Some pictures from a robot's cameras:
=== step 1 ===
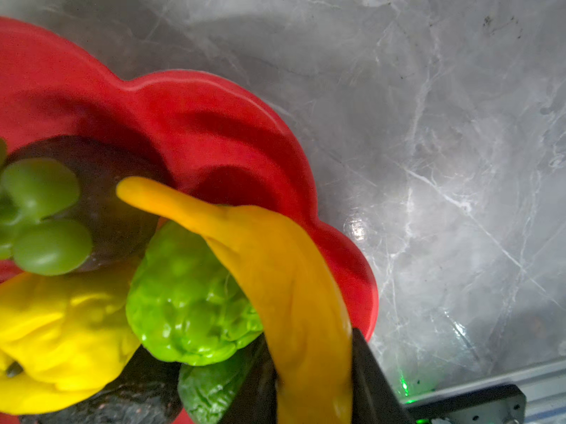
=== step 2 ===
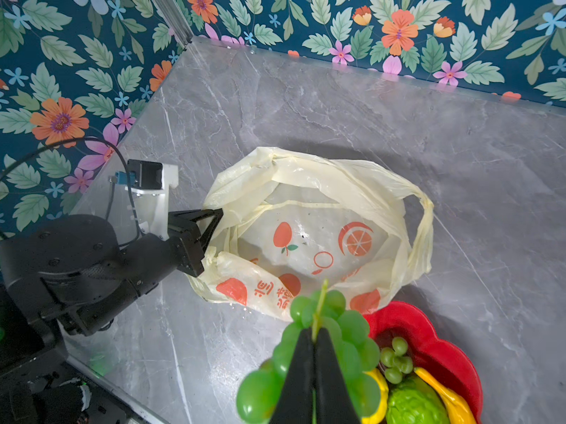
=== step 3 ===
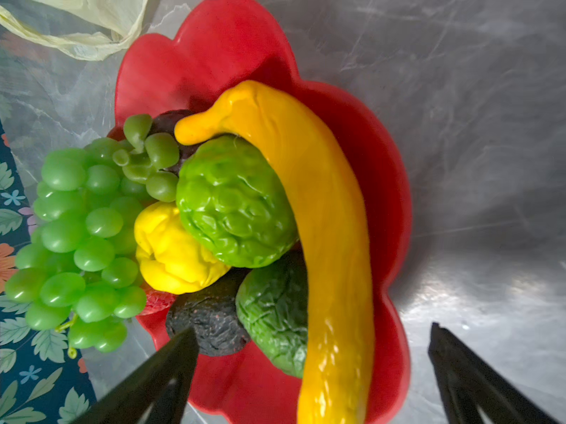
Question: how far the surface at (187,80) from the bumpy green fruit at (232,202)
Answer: 9.3 cm

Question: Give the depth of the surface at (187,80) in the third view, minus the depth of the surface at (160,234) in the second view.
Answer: -15.3 cm

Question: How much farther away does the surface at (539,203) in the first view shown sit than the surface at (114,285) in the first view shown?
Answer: 3.0 cm

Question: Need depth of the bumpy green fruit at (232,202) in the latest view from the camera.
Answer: 10.9 cm

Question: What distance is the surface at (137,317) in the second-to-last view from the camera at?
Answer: 46.8 cm

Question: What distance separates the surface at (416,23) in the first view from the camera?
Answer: 12.2 cm

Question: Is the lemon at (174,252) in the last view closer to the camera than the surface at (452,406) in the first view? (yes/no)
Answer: Yes

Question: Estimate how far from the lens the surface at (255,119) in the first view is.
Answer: 9.8 cm

